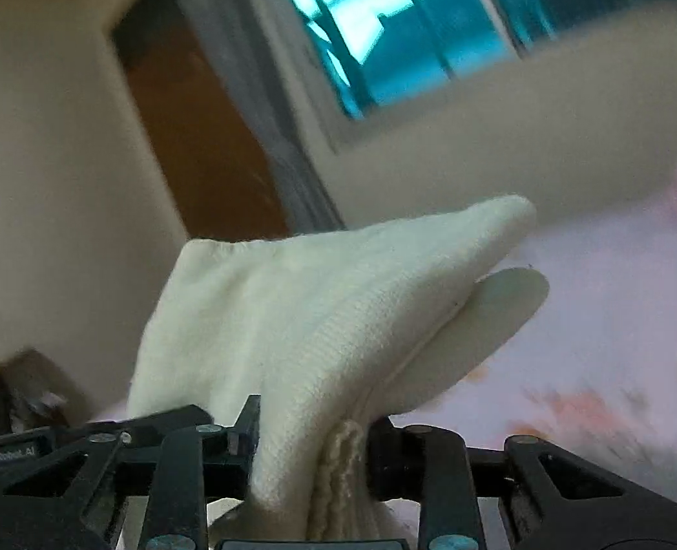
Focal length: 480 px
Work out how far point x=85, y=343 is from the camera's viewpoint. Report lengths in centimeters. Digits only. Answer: 230.4
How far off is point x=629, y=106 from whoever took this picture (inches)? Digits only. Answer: 49.6
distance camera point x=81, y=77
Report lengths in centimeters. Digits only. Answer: 248.5
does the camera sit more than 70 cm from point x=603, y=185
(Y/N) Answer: Y.
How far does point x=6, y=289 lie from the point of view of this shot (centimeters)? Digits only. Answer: 200.8
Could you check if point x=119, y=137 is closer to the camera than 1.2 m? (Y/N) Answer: N.
